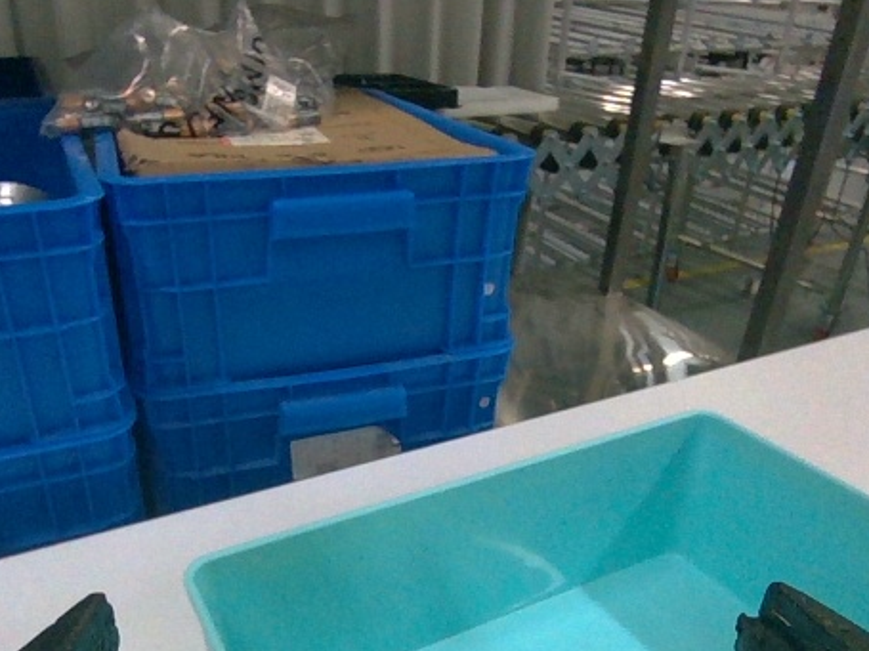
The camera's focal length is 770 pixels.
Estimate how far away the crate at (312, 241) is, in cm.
59.1
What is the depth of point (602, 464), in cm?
42.7
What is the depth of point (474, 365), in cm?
65.4
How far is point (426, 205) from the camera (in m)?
0.572
